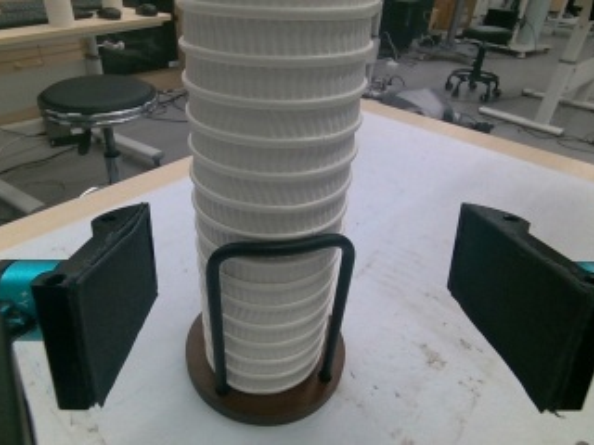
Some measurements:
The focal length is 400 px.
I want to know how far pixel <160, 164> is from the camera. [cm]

186.9 centimeters

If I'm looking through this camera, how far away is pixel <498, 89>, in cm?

307.5 centimeters

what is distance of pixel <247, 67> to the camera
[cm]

13.7 centimeters

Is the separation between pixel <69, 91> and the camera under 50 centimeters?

No

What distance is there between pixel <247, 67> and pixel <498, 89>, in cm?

342.6 centimeters

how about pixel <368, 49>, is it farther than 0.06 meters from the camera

Yes

